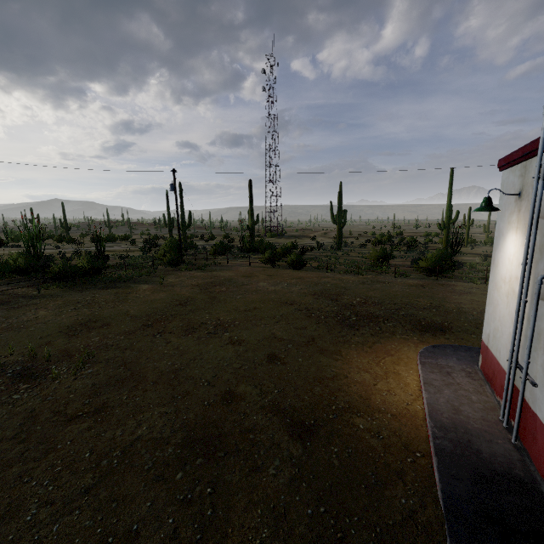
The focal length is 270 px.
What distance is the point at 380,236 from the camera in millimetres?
72188

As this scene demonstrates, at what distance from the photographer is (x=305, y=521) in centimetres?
352

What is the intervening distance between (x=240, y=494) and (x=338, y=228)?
121ft

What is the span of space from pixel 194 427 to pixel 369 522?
325 centimetres

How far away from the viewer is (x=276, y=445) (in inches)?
185

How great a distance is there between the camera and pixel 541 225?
14.4 ft

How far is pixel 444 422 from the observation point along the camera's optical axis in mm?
5156

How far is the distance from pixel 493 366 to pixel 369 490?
421 centimetres

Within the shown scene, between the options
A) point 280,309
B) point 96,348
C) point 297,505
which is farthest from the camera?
point 280,309

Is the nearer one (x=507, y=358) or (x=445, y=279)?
(x=507, y=358)

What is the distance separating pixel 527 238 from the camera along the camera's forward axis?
14.9 feet

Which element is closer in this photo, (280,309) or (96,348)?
(96,348)

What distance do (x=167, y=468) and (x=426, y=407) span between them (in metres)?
4.98

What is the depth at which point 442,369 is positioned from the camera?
694 centimetres

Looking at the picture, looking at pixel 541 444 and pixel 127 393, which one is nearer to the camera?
pixel 541 444

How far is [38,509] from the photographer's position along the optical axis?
3.72m

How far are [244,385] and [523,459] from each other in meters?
5.13

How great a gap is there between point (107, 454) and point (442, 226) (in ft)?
127

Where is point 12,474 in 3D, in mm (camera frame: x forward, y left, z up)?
(4273, 4080, -3185)

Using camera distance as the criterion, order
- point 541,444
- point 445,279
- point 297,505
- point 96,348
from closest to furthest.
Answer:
point 297,505 → point 541,444 → point 96,348 → point 445,279

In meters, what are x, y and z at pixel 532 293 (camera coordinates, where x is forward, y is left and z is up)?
(4.54, -4.34, -0.36)

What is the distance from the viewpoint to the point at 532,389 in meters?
4.37

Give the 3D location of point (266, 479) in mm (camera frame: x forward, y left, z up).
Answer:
(4102, 83, -3134)
